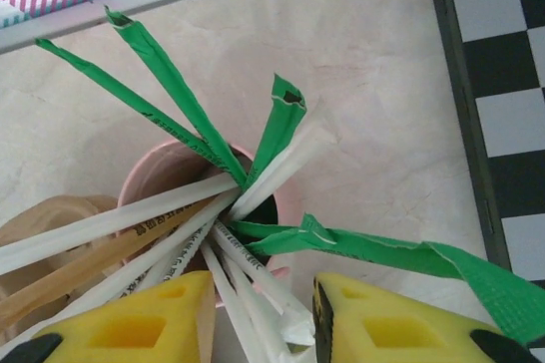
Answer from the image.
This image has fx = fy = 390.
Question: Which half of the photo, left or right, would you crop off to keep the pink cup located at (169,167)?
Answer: right

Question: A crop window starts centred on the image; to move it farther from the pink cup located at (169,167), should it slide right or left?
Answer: right

